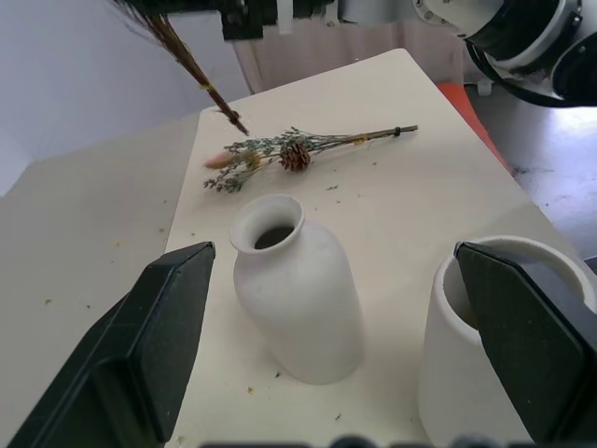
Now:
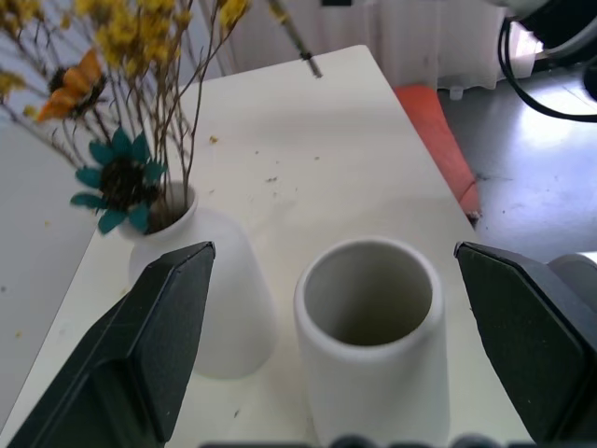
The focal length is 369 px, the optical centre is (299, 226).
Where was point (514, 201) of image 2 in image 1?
[557, 192]
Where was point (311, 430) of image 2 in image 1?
[418, 430]
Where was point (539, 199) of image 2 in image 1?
[585, 188]
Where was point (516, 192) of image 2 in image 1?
[559, 183]
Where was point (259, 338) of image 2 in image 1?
[353, 342]
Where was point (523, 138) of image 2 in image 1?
[560, 127]
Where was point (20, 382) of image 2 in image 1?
hidden
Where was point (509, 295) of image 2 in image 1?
on the gripper
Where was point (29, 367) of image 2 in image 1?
hidden
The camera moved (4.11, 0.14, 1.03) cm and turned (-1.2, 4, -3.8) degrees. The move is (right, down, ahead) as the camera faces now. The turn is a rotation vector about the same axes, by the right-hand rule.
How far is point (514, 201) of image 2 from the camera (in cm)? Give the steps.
In image 1: (557, 192)
Lens distortion: small
Corrected for the turn = (557, 192) rotated by (1.2, -4, 3.8) degrees = (523, 202)
Shift in x = 523 - 514 = 9 px, too small to triangulate
Estimated depth ≈ 124.1 cm
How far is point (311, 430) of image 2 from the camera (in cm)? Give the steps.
In image 1: (418, 430)
Lens distortion: small
Corrected for the turn = (418, 430) rotated by (1.2, -4, 3.8) degrees = (376, 423)
Shift in x = 376 - 311 = 65 px
Pixels from centre = 376 - 299 = 77 px
Depth = (focal length * move right - pixels from centre * move ahead) / shift = (369 * 4.11 - 77 * 1.03) / 65 = (1516.59 - 79.31) / 65 = 1437.28 / 65 = 22.1 cm
